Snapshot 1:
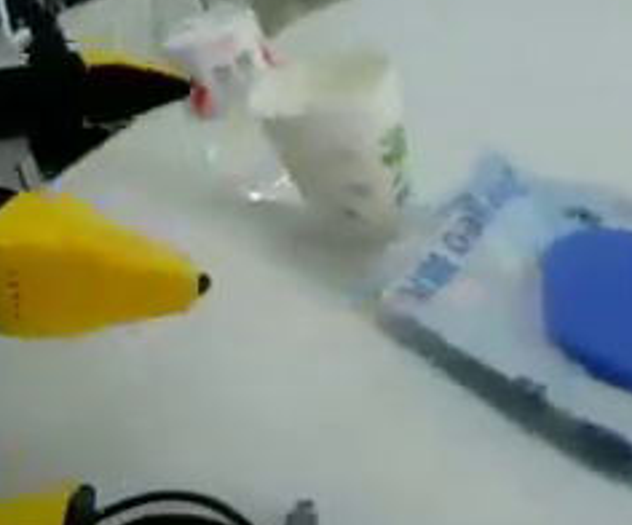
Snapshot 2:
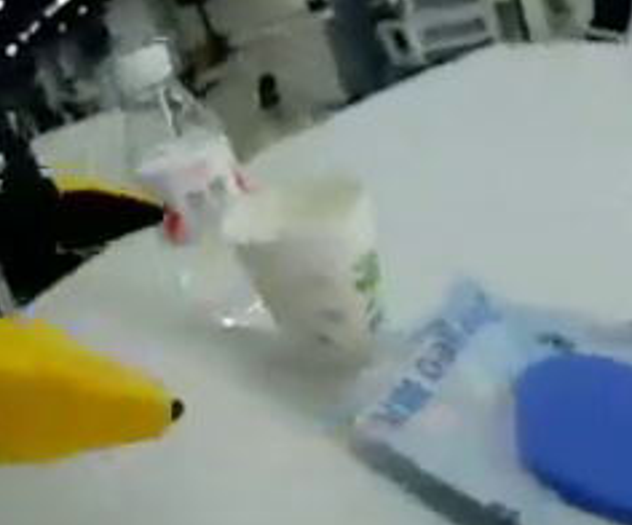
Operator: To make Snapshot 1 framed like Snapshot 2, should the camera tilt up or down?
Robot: up
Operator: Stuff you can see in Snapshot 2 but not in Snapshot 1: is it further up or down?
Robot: up
